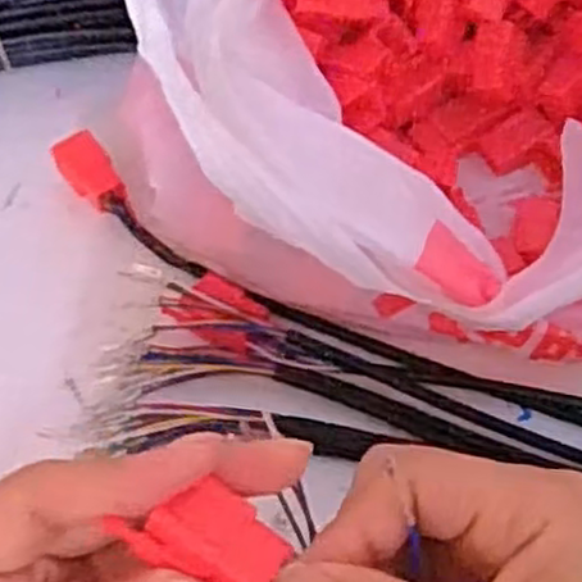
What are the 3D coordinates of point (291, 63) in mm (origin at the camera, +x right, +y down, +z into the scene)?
(1, -86, 357)

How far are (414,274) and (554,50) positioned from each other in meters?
0.149

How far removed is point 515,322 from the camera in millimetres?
312

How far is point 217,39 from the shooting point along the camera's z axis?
1.084 ft

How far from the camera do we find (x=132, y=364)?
1.194 feet

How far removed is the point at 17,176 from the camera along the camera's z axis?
0.430 m

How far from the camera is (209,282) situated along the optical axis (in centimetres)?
37.0

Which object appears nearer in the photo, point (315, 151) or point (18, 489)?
point (18, 489)

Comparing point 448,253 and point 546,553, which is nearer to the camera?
point 546,553

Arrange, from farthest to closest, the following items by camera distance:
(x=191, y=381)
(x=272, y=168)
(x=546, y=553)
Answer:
1. (x=191, y=381)
2. (x=272, y=168)
3. (x=546, y=553)

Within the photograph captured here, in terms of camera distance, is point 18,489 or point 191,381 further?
point 191,381

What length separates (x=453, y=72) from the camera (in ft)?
1.316

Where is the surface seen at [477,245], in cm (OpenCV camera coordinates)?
(6.5, -1.6, 32.4)

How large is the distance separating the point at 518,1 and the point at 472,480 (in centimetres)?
25.0

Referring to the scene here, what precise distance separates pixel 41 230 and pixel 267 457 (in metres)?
0.220

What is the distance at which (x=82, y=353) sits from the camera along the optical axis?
37.6 centimetres

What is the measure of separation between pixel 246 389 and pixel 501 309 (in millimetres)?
102

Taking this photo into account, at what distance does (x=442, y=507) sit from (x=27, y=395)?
20.0 cm

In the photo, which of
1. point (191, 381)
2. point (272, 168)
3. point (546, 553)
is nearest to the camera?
point (546, 553)

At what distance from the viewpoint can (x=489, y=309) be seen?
0.309 metres

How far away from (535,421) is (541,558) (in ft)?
0.452

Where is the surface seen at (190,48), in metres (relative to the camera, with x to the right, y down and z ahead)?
(-0.035, -0.086, 0.339)

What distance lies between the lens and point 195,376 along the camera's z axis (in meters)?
0.359
